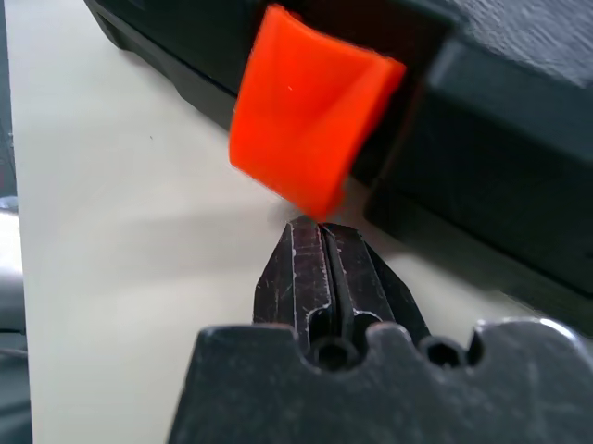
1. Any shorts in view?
no
